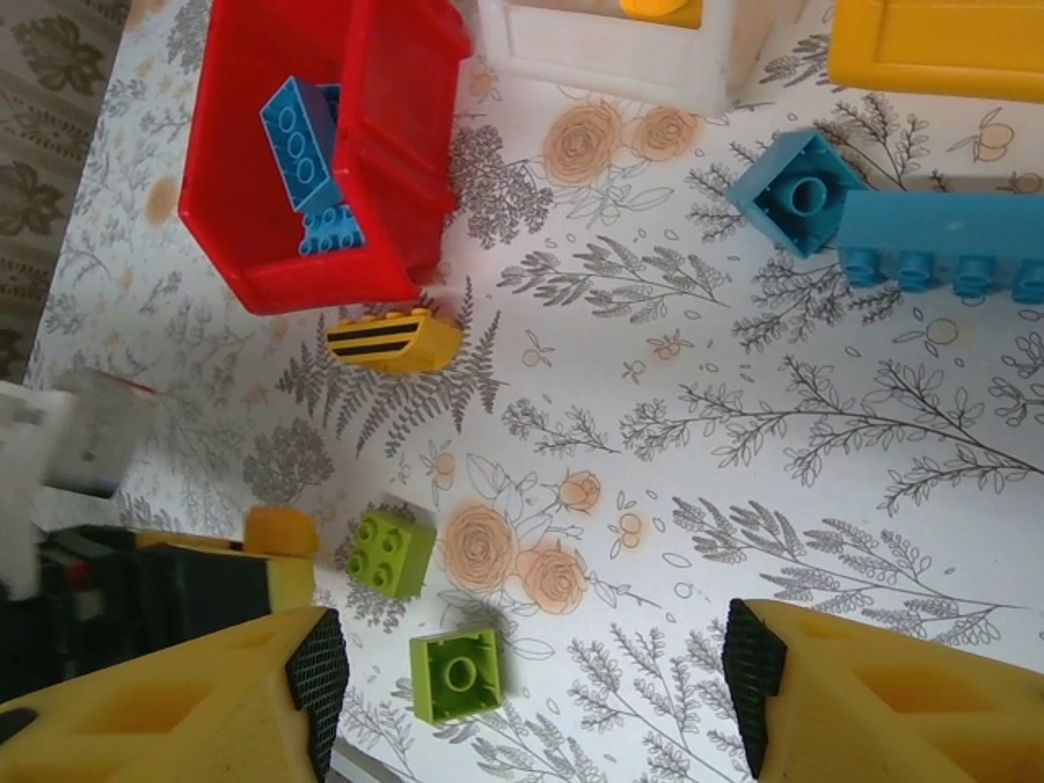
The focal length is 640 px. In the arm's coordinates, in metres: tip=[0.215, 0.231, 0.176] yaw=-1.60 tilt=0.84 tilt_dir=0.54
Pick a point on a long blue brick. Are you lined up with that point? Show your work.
Long blue brick: at (946, 245)
Spot straight below the gripper: (763, 577)
Gap right in the picture ≈ 0.070 m
Gap up in the picture ≈ 0.097 m
Picture right, in the arm's axes = (cos(yaw), sin(yaw)) = (cos(-1.60), sin(-1.60)) = (-0.029, -1.000)
Picture up, in the arm's axes = (-sin(yaw), cos(yaw)) = (1.000, -0.029)
Move = gap right · picture right + gap up · picture up = 0.070 · (-0.029, -1.000) + 0.097 · (1.000, -0.029) = (0.095, -0.073) m
Target = tip + move = (0.215, 0.231) + (0.095, -0.073) = (0.310, 0.158) m
Distance to move = √(0.095² + (-0.073)²) = 0.120 m
Lined up (within 0.02 m)? 0.120 ≥ 0.02, so no
